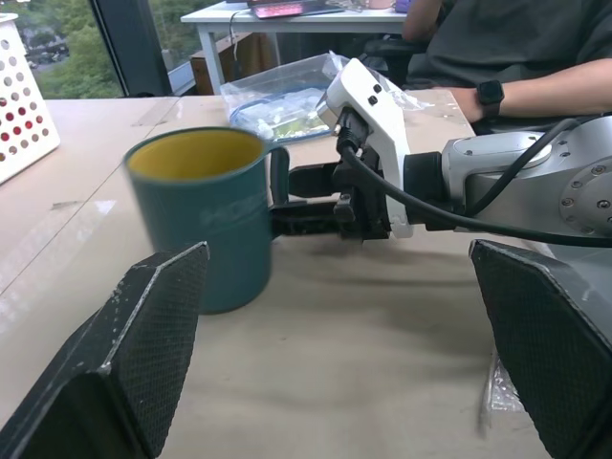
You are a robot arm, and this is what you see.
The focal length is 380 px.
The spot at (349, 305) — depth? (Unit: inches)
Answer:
Roughly 9.0 in.
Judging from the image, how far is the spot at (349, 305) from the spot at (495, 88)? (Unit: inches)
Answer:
Roughly 25.3 in.
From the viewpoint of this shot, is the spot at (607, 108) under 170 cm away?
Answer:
Yep.
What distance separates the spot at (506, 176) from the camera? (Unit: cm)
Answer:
Roughly 20.0 cm.
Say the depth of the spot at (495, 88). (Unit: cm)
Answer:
Roughly 68.9 cm.
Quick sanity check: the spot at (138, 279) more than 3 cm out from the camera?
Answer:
Yep.
